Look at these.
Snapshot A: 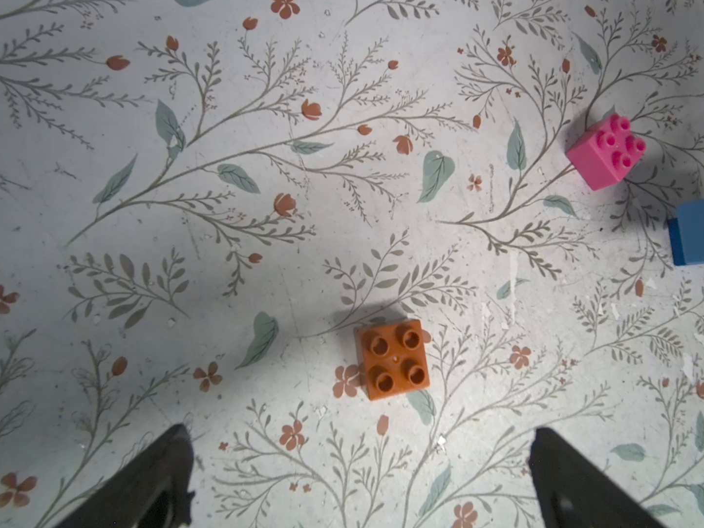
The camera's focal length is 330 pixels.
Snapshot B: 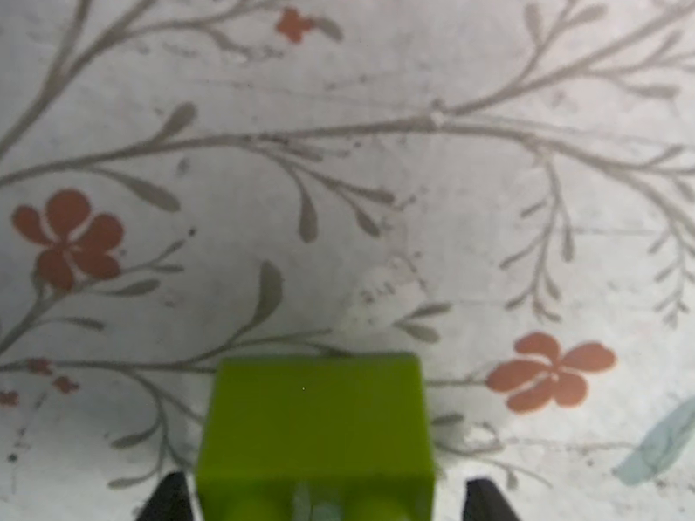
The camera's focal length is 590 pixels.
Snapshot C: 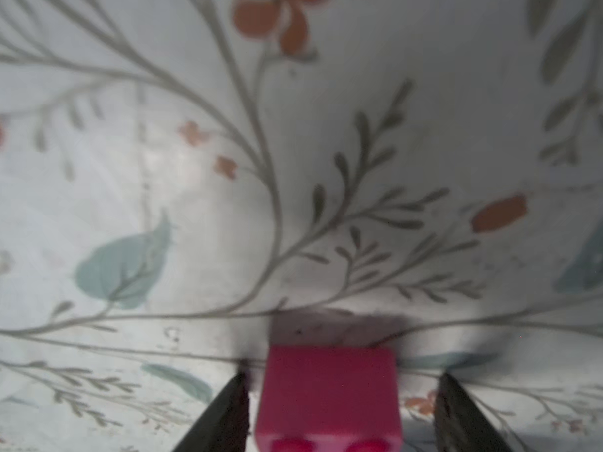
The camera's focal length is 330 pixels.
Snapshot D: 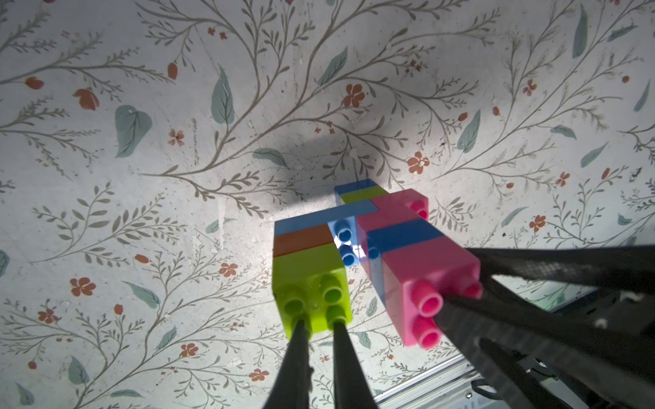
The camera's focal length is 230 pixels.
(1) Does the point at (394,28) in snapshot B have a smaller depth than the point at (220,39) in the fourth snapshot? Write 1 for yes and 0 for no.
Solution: 1
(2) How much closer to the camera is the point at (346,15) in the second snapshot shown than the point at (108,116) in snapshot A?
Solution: 105 millimetres
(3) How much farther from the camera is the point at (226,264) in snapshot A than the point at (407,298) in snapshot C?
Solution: 99 millimetres
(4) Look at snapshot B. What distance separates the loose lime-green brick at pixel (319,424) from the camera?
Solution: Approx. 84 millimetres
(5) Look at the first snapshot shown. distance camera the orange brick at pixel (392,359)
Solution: Approx. 160 millimetres
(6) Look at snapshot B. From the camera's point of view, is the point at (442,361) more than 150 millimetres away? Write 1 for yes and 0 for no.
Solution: 0
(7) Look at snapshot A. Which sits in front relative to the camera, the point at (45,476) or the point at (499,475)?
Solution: The point at (45,476)
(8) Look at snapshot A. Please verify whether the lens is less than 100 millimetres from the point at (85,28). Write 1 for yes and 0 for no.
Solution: 0
